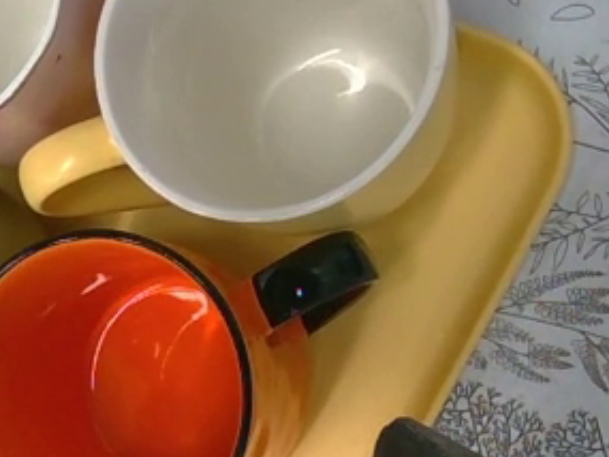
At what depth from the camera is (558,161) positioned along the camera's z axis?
28.8 cm

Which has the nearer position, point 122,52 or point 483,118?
point 122,52

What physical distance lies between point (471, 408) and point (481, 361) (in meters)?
0.015

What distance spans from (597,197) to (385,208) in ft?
0.247

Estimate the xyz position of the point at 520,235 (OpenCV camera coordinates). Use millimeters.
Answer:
(63, 3, 298)

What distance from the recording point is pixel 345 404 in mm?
303

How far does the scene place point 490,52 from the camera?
11.78 inches

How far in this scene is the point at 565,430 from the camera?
0.958 ft

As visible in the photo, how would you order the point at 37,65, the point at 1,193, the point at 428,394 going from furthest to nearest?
the point at 428,394 → the point at 1,193 → the point at 37,65

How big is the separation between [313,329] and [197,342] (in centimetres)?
4.1

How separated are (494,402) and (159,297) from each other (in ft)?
0.363

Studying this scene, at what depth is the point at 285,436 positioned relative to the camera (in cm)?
27.1

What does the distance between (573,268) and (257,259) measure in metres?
0.097

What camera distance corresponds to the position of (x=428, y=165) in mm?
252

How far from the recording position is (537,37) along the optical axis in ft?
1.008

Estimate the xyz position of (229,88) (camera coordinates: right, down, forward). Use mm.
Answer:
(-24, -42, 289)

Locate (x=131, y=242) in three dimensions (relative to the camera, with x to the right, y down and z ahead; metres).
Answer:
(-0.044, 0.003, 0.231)

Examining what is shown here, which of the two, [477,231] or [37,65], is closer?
[37,65]

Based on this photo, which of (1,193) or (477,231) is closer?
(1,193)

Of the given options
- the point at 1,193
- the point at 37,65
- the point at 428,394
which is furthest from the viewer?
the point at 428,394

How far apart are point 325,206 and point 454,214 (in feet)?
0.340

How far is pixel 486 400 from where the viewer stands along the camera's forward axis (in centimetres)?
29.7

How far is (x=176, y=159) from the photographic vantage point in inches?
9.30
